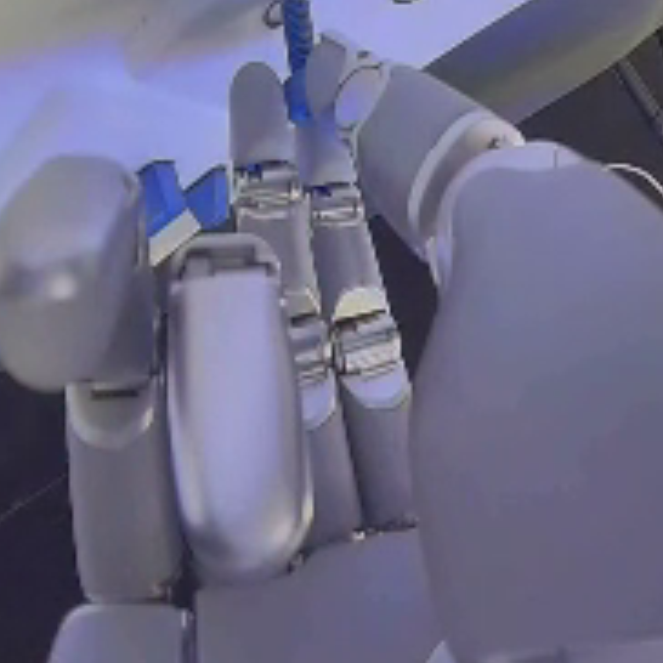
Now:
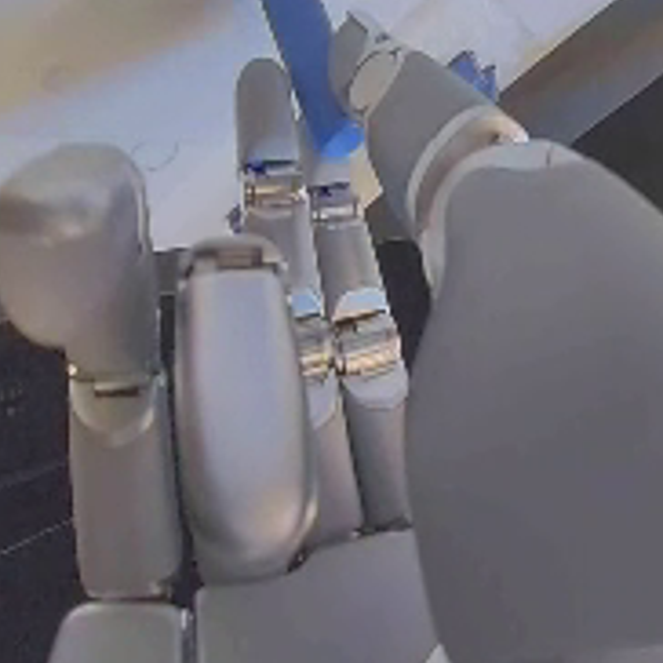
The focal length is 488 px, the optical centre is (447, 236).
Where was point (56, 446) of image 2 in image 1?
out of view
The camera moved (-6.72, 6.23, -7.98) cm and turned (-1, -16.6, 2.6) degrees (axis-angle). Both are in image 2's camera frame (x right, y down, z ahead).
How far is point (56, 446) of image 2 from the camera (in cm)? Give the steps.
Match in image 1: out of view, so can't triangulate
Depth by eye ≈ 54.5 cm
